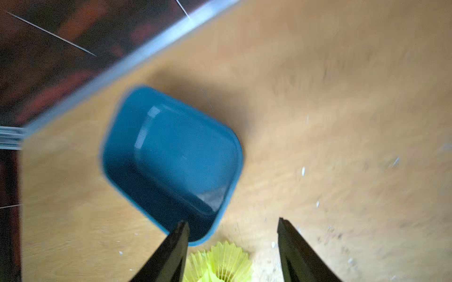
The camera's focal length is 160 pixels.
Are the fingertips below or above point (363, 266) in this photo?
Above
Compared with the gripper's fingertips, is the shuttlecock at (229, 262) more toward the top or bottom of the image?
Bottom
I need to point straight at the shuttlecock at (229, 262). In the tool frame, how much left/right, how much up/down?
3 millimeters to the right and 177 millimeters down
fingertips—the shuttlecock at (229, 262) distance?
Roughly 192 millimeters
